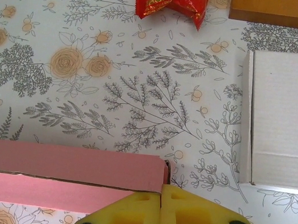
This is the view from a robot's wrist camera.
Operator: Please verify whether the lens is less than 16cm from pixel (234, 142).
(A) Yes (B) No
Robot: B
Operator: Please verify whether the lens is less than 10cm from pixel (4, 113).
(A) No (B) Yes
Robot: A
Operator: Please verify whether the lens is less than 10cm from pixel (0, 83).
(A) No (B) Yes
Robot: A
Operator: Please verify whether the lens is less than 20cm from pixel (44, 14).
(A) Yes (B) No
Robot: B
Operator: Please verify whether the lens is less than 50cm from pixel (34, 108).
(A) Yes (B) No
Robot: A
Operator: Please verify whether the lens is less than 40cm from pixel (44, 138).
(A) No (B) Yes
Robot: B
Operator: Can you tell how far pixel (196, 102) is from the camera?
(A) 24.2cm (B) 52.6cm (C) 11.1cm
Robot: A
